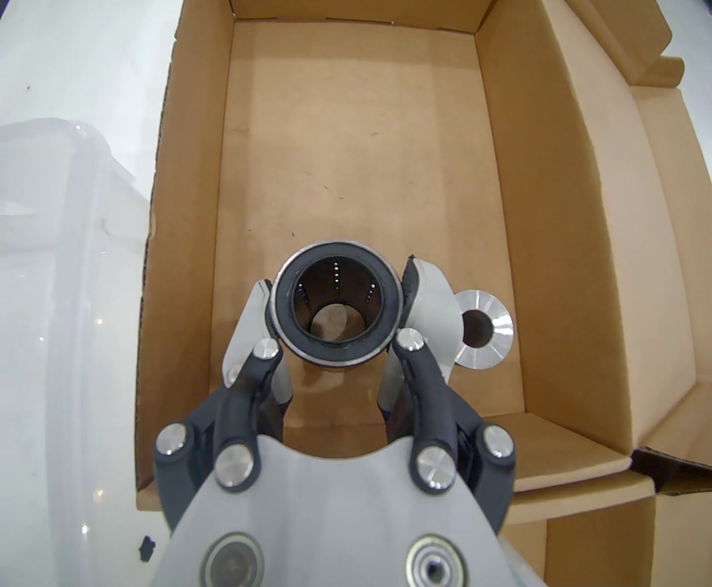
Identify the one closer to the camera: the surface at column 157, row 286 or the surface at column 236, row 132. The surface at column 157, row 286.
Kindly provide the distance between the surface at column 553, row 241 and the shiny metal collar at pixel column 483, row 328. 7.6 centimetres.
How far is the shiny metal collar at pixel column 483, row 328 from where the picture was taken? 13.1 centimetres.
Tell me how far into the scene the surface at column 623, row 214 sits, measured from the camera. 13.3 centimetres.
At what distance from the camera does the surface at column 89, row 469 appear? 14.9 centimetres.
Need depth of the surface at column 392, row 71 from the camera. 20.4 centimetres.
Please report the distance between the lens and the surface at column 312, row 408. 16.3 centimetres.
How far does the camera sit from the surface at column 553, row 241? 15.3 centimetres.
